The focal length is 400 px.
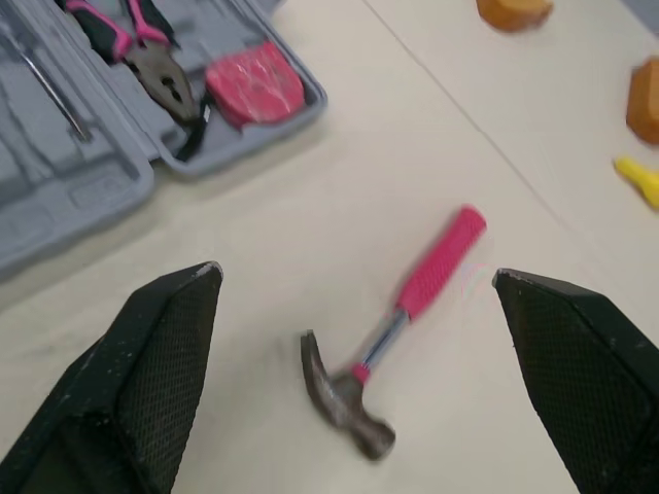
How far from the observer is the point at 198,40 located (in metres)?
0.267

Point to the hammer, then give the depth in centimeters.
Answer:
(431, 269), 26.0 centimeters

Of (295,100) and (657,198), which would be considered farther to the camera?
(657,198)

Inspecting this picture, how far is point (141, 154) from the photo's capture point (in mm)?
218

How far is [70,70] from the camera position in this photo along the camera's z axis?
22.1 cm

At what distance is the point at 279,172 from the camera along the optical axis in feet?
0.869

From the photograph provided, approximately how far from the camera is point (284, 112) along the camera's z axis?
259 millimetres

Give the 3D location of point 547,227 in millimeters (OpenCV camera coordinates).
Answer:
(184, -19, 337)

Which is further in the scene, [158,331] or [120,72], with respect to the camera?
[120,72]

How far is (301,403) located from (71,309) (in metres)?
0.125

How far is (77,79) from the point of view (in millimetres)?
221

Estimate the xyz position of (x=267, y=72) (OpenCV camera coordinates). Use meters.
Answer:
(-0.042, -0.119, 0.267)

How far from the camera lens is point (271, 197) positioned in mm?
256

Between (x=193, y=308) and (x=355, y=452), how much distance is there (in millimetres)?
170

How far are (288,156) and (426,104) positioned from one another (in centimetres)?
14.6

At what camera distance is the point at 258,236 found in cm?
24.3

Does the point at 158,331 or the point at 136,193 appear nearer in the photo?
the point at 158,331

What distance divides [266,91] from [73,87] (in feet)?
0.359
